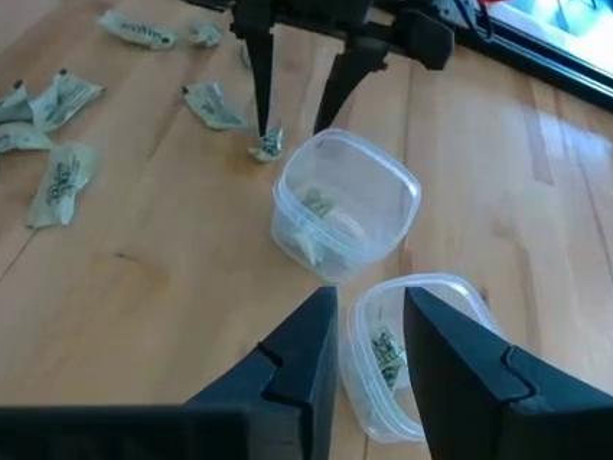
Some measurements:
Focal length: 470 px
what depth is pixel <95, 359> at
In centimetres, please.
Roughly 24.3 centimetres from the viewpoint.
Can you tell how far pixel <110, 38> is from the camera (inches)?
Maybe 15.0 inches.
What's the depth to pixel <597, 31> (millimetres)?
Maybe 3237 millimetres.
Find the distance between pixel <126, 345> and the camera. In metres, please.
0.251 metres or so.
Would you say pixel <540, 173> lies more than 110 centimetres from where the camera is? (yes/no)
No.
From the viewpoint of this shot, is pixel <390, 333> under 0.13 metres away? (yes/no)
No.
